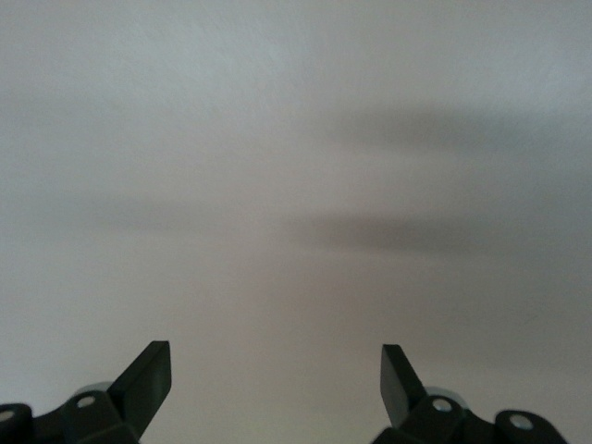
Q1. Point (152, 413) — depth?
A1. Roughly 5.3 in from the viewpoint.

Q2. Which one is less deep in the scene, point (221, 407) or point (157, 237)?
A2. Closer: point (157, 237)

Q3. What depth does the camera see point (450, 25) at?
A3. 11.8 in from the camera.

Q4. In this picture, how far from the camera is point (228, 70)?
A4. About 12.8 in from the camera.

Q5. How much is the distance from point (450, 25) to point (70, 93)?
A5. Approximately 13.9 in.

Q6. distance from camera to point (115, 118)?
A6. 13.6 in from the camera.

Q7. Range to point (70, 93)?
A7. Somewhere near 13.4 in.

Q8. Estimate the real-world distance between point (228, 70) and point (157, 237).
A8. That's roughly 7.4 in.

